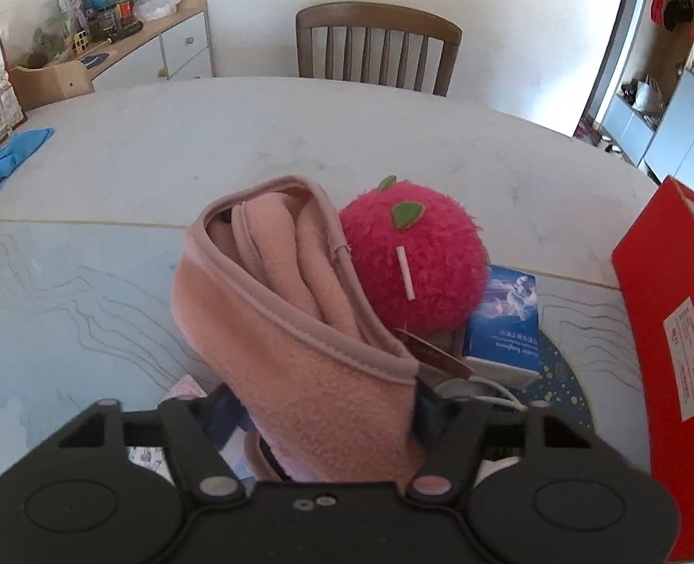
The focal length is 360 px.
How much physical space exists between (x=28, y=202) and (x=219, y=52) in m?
0.943

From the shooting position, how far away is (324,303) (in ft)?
0.481

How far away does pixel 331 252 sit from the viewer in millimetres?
166

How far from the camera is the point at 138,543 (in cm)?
3.7

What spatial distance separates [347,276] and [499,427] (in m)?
0.094

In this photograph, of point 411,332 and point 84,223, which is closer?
point 411,332

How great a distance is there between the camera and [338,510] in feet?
0.174

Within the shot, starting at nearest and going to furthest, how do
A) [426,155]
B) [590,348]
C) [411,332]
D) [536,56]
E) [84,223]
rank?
[411,332] → [590,348] → [84,223] → [426,155] → [536,56]

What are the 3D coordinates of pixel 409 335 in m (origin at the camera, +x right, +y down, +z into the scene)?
(0.031, 0.026, 0.177)

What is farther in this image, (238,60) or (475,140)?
(238,60)

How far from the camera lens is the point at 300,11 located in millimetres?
749

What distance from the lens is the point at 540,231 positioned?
30.0 cm

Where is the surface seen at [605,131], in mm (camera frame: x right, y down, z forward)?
(2042, -1194, 2115)

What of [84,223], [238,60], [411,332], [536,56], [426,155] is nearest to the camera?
[411,332]

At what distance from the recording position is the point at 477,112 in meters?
0.426

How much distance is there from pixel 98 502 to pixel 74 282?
26.0 centimetres

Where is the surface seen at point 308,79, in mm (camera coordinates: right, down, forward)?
(-50, -281, 443)

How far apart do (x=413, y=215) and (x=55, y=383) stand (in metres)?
0.254

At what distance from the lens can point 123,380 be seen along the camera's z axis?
0.192 meters

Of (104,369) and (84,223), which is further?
(84,223)

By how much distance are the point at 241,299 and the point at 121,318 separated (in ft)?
0.473

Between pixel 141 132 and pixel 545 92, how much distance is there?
1.184 meters

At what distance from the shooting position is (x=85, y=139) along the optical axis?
35.8 centimetres
